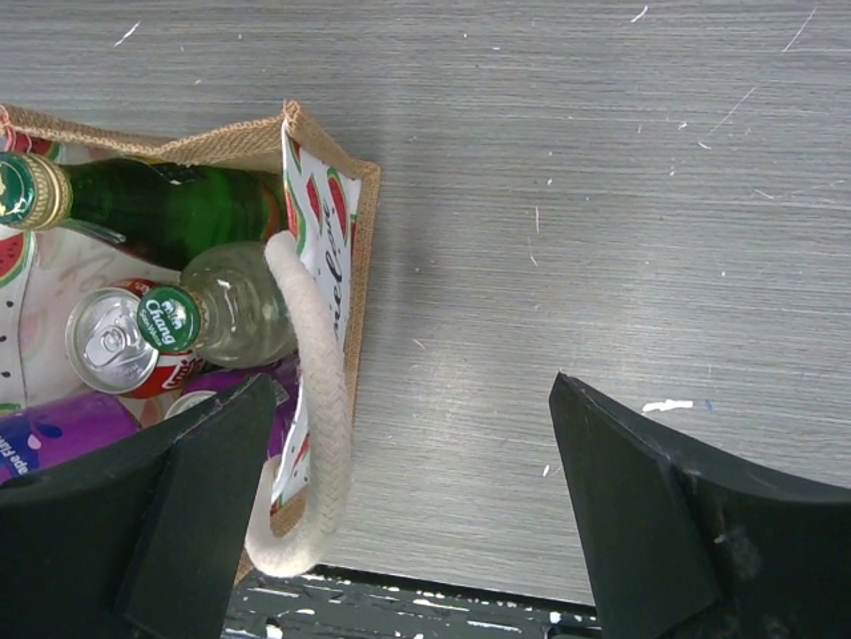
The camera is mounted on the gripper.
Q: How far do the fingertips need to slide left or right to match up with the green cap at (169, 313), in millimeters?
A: 94 mm left
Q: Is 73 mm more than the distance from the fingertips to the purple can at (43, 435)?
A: no
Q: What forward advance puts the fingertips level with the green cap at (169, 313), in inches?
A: ~2.0 in
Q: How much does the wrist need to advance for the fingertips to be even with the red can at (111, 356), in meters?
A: ~0.075 m
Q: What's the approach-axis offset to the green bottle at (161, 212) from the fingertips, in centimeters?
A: ~11.3 cm
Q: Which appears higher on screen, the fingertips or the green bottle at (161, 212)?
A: the green bottle at (161, 212)
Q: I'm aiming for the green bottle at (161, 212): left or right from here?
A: left
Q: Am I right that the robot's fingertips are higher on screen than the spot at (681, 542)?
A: yes
